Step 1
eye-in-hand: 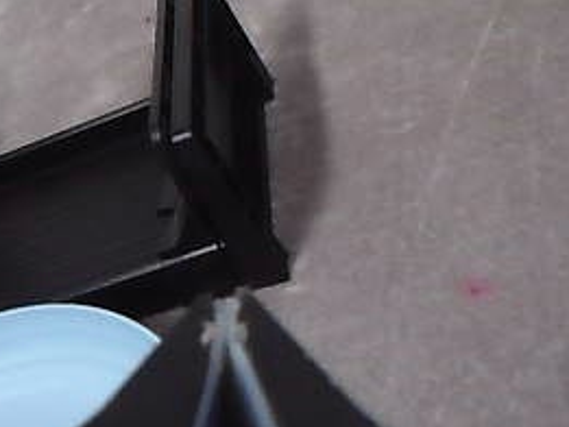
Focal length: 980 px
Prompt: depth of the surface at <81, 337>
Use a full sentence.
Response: Relative to the camera, the surface at <81, 337> sits at a depth of 362 millimeters.

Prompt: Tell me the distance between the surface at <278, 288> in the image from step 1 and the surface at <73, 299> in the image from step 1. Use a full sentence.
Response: Between the surface at <278, 288> in the image from step 1 and the surface at <73, 299> in the image from step 1, the distance is 81 millimeters.

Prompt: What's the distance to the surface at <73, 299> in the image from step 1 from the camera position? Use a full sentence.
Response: The range from the camera to the surface at <73, 299> in the image from step 1 is 380 millimeters.

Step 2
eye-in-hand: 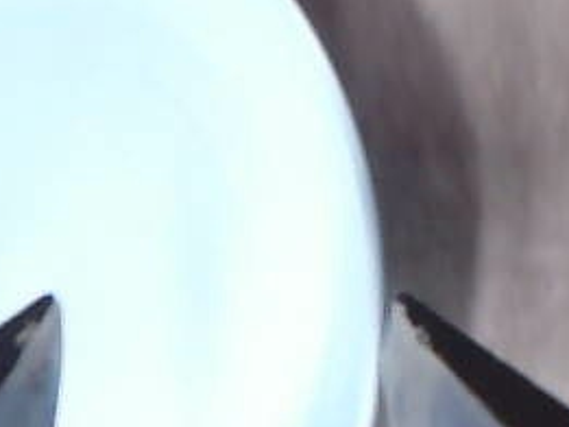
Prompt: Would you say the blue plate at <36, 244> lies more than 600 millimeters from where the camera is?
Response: No.

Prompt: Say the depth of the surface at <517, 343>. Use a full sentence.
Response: Seen from the camera, the surface at <517, 343> lies at a depth of 191 millimeters.

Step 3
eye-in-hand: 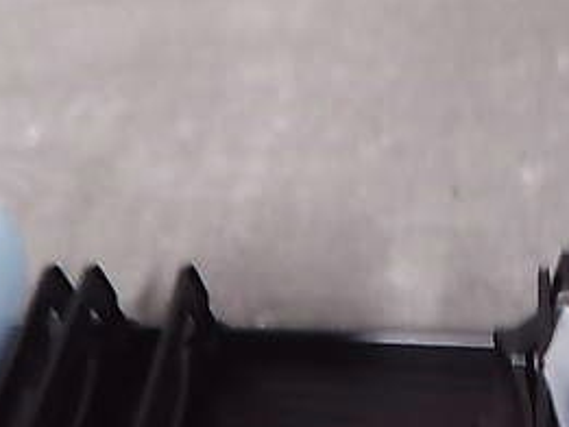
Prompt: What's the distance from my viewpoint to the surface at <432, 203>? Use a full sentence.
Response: The distance from the camera to the surface at <432, 203> is 535 millimeters.

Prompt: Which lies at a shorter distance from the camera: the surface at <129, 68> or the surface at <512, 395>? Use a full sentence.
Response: When the surface at <129, 68> and the surface at <512, 395> are compared by distance to the camera, the closer is the surface at <512, 395>.

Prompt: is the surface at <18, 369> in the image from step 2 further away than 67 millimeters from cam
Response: Yes.

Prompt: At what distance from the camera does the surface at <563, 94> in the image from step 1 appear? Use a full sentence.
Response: From the look of it, the surface at <563, 94> in the image from step 1 is 365 millimeters from the camera.

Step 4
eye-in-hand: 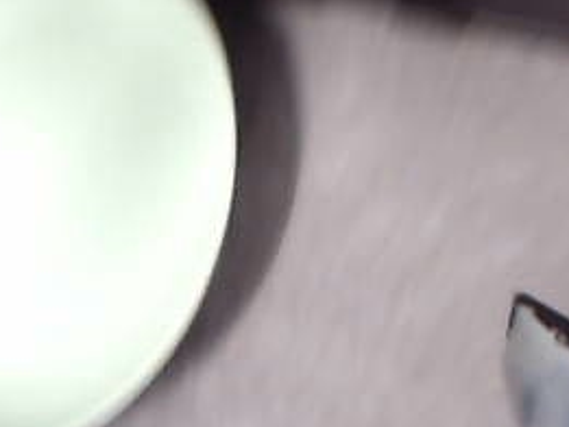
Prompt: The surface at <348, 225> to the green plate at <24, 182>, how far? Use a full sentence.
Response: The actual distance between the surface at <348, 225> and the green plate at <24, 182> is close to 138 millimeters.

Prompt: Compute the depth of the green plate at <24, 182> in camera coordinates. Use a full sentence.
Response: The photo places the green plate at <24, 182> at a depth of 383 millimeters.

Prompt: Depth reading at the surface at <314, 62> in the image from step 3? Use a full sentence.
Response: Along the camera's viewing axis, the surface at <314, 62> in the image from step 3 is 631 millimeters out.

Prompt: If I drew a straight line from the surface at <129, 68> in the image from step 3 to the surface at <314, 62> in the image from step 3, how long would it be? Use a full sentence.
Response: Measured in 3D, the distance from the surface at <129, 68> in the image from step 3 to the surface at <314, 62> in the image from step 3 is 138 millimeters.

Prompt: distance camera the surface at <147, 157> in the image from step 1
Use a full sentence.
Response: From the lens, the surface at <147, 157> in the image from step 1 is about 435 millimeters away.

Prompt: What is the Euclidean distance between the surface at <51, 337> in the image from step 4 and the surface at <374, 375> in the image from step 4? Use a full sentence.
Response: The vector from the surface at <51, 337> in the image from step 4 to the surface at <374, 375> in the image from step 4 has a length of 121 millimeters.

